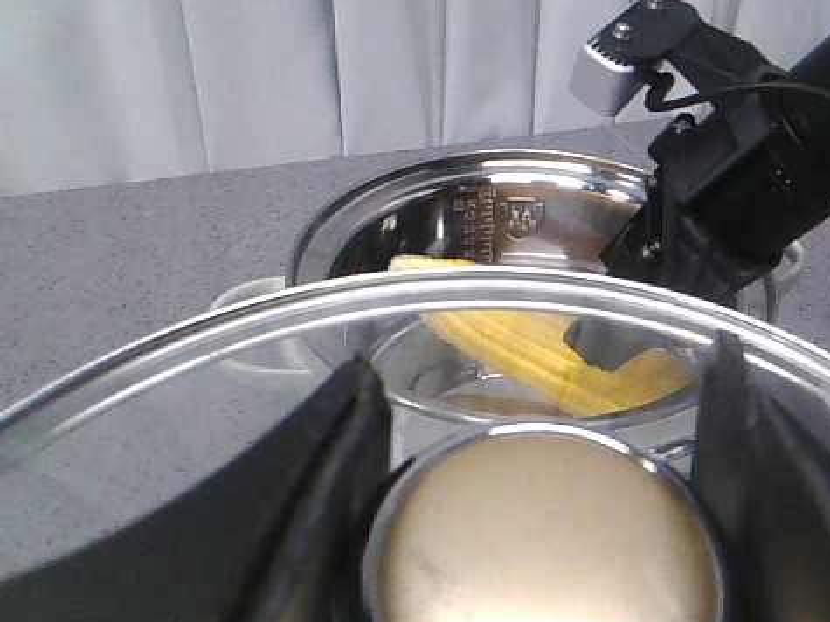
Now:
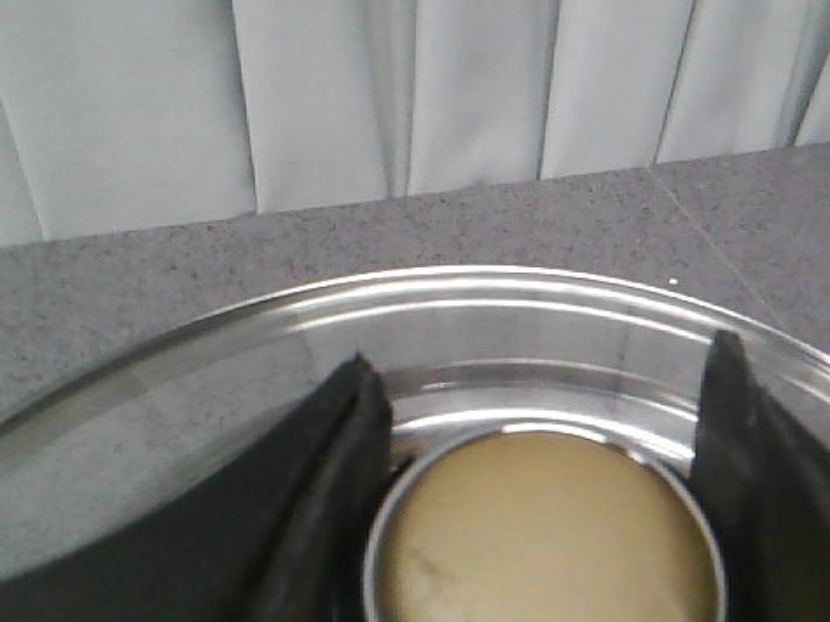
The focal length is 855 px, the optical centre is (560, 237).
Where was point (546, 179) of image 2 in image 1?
[537, 132]
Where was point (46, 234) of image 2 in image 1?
[210, 167]
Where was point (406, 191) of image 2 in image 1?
[441, 140]
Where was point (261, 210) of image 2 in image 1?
[346, 153]
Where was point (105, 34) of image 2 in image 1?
[257, 33]
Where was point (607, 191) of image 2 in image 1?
[580, 137]
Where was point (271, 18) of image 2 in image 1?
[356, 19]
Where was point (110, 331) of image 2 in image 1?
[265, 218]
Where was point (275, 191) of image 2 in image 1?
[355, 140]
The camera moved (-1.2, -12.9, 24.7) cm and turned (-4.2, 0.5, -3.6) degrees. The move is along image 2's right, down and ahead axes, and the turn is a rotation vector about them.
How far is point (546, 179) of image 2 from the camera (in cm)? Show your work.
Same point in image 1: (537, 132)
Lens distortion: small
Corrected for the turn = (537, 132) rotated by (4.2, -0.5, 3.6) degrees = (538, 66)
Parallax in y = 66 - 179 = -113 px
Pixels from centre = 66 - 237 = -171 px
Depth = (focal length × move down - pixels from centre × move ahead) / parallax = (855 × (-12.9) - (-171) × 24.7) / (-113) = (-11029.5 - (-4223.7)) / (-113) = -6805.8 / (-113) = 60.2 cm
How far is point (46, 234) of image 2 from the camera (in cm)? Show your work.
Same point in image 1: (210, 167)
Lens distortion: small
Corrected for the turn = (210, 167) rotated by (4.2, -0.5, 3.6) degrees = (205, 81)
Parallax in x = 205 - 46 = 159 px
Pixels from centre = 205 - 560 = -355 px
Depth = (focal length × move right - pixels from centre × move ahead) / parallax = (855 × (-1.2) - (-355) × 24.7) / 159 = (-1026 - (-8768.5)) / 159 = 7742.5 / 159 = 48.7 cm
